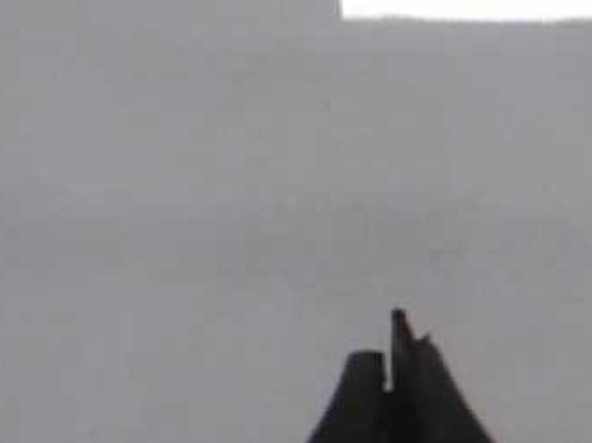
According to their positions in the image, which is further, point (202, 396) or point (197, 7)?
point (202, 396)

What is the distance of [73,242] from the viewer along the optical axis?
0.40 m

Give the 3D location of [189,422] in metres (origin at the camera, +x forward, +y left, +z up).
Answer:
(0.409, 0.047, -0.091)

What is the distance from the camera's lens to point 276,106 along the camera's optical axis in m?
0.37

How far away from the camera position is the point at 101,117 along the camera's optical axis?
0.38 metres

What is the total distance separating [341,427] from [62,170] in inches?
12.55

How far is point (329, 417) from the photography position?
3.75 inches

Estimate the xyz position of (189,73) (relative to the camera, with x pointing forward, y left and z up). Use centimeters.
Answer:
(37.2, 4.5, 6.3)

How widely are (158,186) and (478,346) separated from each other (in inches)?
6.18

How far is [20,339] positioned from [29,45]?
0.13 metres

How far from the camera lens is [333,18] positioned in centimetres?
35.9

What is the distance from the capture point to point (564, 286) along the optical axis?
37.2cm

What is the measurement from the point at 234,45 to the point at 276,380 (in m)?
0.15

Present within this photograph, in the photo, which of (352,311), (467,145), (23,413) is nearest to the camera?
(467,145)

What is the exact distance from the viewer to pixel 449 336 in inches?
15.11

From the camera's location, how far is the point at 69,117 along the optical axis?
384 millimetres

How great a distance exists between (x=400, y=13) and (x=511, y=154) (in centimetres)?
7.6

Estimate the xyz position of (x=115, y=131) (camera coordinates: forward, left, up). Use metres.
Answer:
(0.383, 0.077, 0.039)

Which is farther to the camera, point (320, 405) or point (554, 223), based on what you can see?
point (320, 405)

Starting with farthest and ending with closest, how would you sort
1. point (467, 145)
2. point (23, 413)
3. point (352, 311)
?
point (23, 413) > point (352, 311) > point (467, 145)

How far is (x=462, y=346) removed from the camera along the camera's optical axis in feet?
1.26

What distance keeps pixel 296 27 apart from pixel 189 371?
0.16 metres

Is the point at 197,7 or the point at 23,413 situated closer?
the point at 197,7
